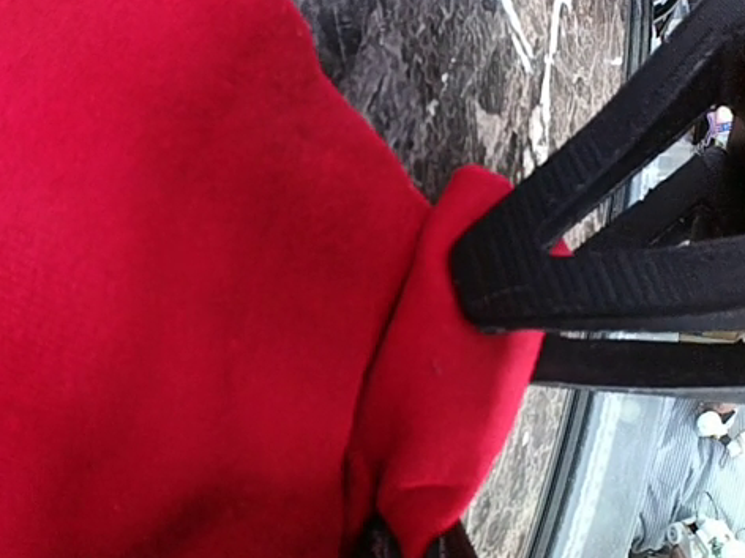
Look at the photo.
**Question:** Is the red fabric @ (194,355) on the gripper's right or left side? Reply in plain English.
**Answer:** My answer: left.

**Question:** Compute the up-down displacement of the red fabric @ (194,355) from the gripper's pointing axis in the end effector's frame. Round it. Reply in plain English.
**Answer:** Around 5 centimeters up, I think.

